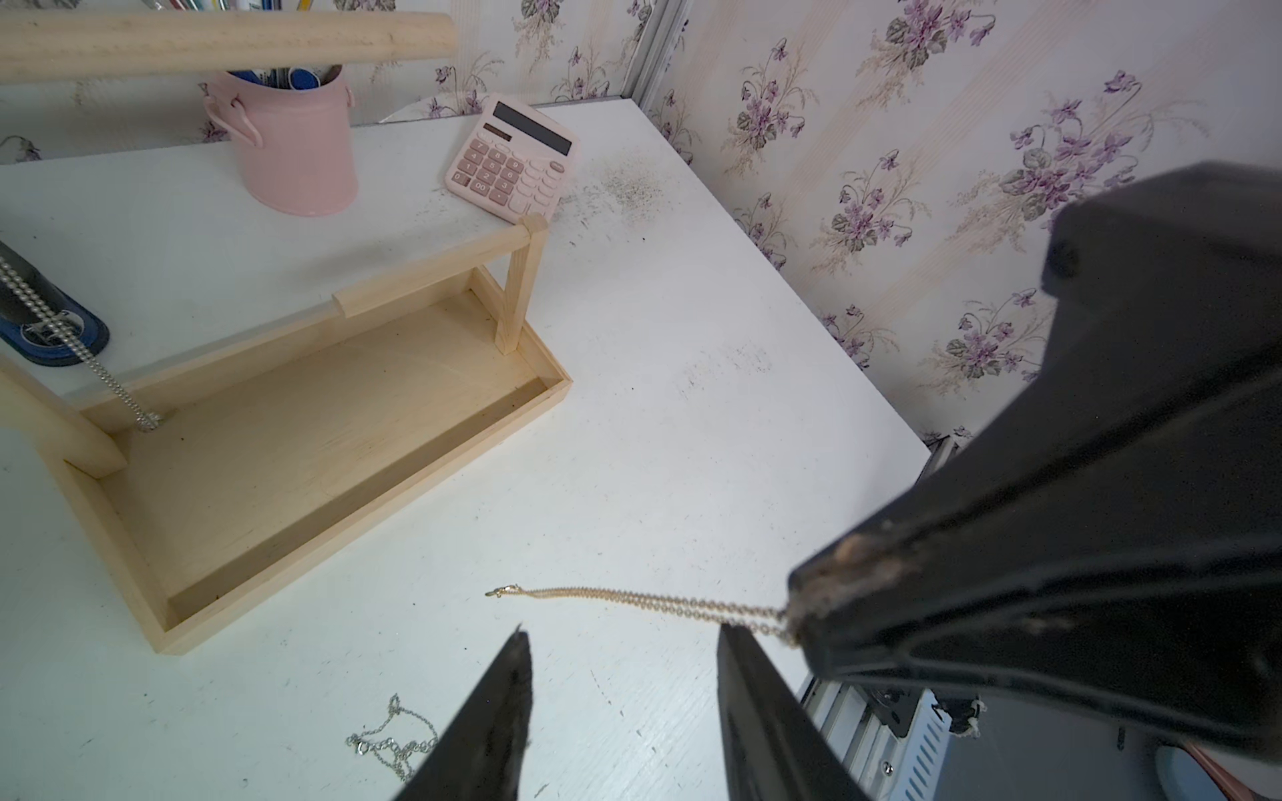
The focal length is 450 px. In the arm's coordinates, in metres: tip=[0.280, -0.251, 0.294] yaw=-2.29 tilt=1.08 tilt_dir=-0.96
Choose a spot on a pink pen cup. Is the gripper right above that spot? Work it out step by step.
Pink pen cup: at (287, 126)
Spot straight below the gripper: (472, 681)
Gap right in the image ≈ -0.211 m
Gap up in the image ≈ 0.348 m
Image right, in the arm's axes = (cos(yaw), sin(yaw)) = (cos(-2.29), sin(-2.29)) = (-0.659, -0.752)
Image up, in the arm's axes = (-sin(yaw), cos(yaw)) = (0.752, -0.659)
Move = gap right × image right + gap up × image up = -0.211 × (-0.659, -0.752) + 0.348 × (0.752, -0.659) = (0.401, -0.071) m
New position = tip + move = (0.280, -0.251) + (0.401, -0.071) = (0.681, -0.322) m
Distance to move = √(0.401² + (-0.071)²) = 0.407 m
Lined up (within 0.02 m)? 0.407 ≥ 0.02, so no
